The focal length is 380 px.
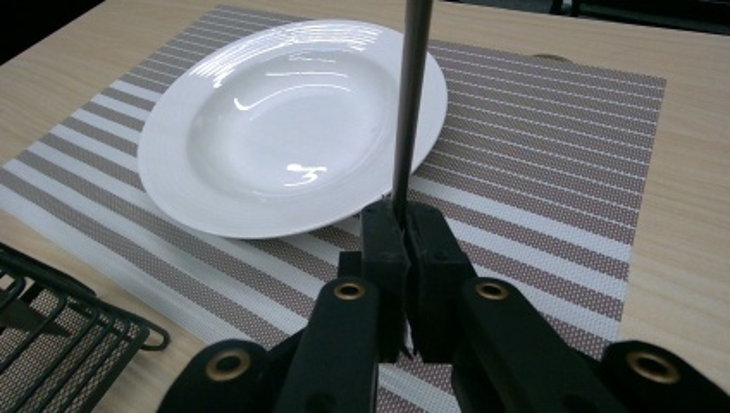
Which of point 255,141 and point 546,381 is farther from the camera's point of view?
point 255,141

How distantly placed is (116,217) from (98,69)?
221 mm

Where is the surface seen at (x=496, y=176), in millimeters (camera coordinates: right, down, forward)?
(85, -19, 240)

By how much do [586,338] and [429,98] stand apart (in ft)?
0.524

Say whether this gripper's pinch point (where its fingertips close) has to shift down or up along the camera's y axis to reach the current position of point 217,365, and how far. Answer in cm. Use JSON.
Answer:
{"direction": "down", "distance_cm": 1.8}

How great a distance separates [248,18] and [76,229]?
0.906 ft

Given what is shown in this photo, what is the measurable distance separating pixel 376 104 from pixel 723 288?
22.5cm

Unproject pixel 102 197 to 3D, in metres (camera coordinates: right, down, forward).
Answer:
(-0.196, -0.007, 0.278)

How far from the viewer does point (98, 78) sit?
1.241 ft

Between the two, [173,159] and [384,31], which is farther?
[384,31]

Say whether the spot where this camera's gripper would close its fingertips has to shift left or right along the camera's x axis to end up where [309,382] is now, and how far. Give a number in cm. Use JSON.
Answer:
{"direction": "left", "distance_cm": 1.6}

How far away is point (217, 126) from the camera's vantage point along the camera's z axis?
0.930 ft

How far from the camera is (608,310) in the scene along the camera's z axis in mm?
184

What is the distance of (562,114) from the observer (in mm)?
263

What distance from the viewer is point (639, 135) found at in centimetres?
24.3

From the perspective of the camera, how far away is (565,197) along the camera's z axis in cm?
22.4

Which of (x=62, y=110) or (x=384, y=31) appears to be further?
(x=62, y=110)

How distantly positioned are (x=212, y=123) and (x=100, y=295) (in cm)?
13.8

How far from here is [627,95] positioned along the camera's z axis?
26.5 cm

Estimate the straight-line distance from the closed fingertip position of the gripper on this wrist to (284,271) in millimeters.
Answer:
127

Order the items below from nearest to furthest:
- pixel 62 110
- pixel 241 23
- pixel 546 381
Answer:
pixel 546 381, pixel 62 110, pixel 241 23

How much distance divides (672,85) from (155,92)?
0.424 m

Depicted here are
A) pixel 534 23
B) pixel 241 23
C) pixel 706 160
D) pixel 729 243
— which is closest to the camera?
pixel 729 243

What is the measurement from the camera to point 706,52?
27.9 cm

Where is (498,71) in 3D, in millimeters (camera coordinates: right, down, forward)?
(107, -108, 299)

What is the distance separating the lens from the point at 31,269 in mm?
172

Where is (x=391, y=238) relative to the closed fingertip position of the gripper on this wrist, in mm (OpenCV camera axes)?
(-3, 1, -27)
